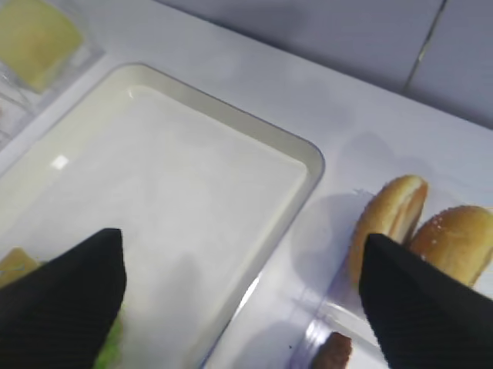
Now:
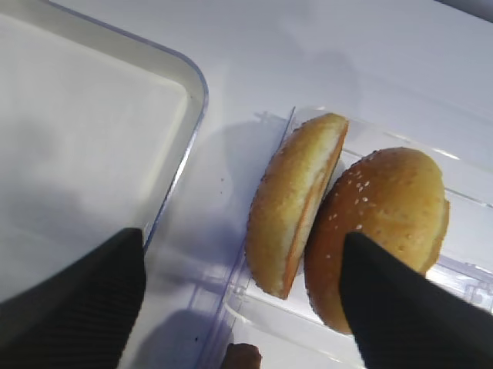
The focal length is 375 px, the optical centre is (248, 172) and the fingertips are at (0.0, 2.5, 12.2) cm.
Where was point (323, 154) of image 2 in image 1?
[406, 191]
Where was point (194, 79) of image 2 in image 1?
[316, 159]
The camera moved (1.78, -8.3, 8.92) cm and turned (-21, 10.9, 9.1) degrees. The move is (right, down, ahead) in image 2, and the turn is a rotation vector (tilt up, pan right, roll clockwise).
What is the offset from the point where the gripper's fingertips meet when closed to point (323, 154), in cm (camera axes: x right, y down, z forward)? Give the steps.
In image 1: (406, 191)
Lens distortion: small
Corrected for the turn = (406, 191) rotated by (21, -10.9, -9.1) degrees = (324, 32)
Parallax in y = 32 − 154 = -122 px
Pixels from centre = 32 − 172 = -140 px
Depth = (focal length × move down − pixels from centre × move ahead) ÷ parallax = (375 × (-8.3) − (-140) × 8.92) ÷ (-122) = (-3112.5 − (-1248.8)) ÷ (-122) = -1863.7 ÷ (-122) = 15.3 cm
Right of the camera = (x − centre x) × depth ÷ focal length = (323 − 248) × 15.3 ÷ 375 = 3.1 cm
Down from the camera = (y − centre y) × depth ÷ focal length = (154 − 172) × 15.3 ÷ 375 = -0.7 cm
Offset = (right, down, depth) − fingertips = (3.1, -0.7, 15.3) − (0.0, 2.5, 12.2) = (3.1, -3.2, 3.1) cm
Would closing now pinch that exact spot? no
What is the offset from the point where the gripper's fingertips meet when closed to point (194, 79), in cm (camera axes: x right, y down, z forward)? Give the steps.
In image 1: (316, 159)
Lens distortion: small
Corrected for the turn = (316, 159) rotated by (21, -10.9, -9.1) degrees = (231, 9)
Parallax in y = 9 − 79 = -70 px
Pixels from centre = 9 − 172 = -163 px
Depth = (focal length × move down − pixels from centre × move ahead) ÷ parallax = (375 × (-8.3) − (-163) × 8.92) ÷ (-70) = (-3112.5 − (-1453.96)) ÷ (-70) = -1658.54 ÷ (-70) = 23.7 cm
Right of the camera = (x − centre x) × depth ÷ focal length = (194 − 248) × 23.7 ÷ 375 = -3.4 cm
Down from the camera = (y − centre y) × depth ÷ focal length = (79 − 172) × 23.7 ÷ 375 = -5.9 cm
Offset = (right, down, depth) − fingertips = (-3.4, -5.9, 23.7) − (0.0, 2.5, 12.2) = (-3.4, -8.4, 11.5) cm
Would closing now pinch that exact spot? no
